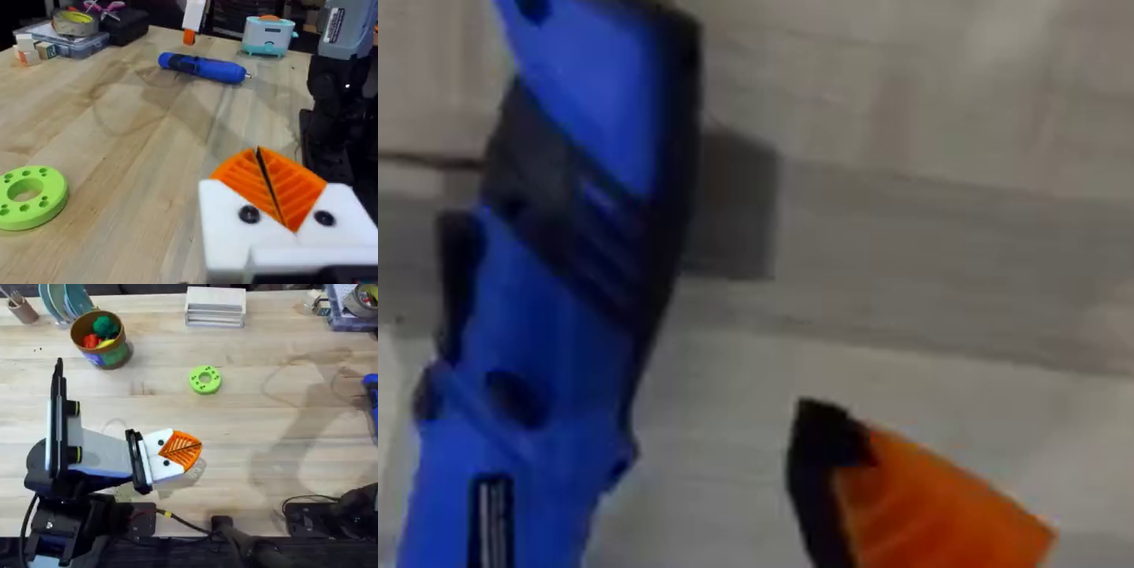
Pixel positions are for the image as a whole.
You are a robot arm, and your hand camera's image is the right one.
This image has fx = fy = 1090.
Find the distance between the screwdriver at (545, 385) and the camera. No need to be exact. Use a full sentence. Looking through the camera, the screwdriver at (545, 385) is about 24 centimeters away.
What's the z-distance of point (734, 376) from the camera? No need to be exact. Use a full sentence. The camera is separated from point (734, 376) by 29 centimeters.
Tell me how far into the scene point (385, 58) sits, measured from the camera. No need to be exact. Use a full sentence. From where the picture was taken, point (385, 58) is about 24 centimeters away.
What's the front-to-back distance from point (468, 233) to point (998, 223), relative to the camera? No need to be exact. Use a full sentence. The distance from the camera to point (998, 223) exceeds that to point (468, 233) by 5 centimeters.
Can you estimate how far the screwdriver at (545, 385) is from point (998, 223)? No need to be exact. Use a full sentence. From point (998, 223) to the screwdriver at (545, 385) it is 12 centimeters.
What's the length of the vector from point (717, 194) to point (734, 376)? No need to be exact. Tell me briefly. Straight-line distance, point (717, 194) to point (734, 376): 5 centimeters.
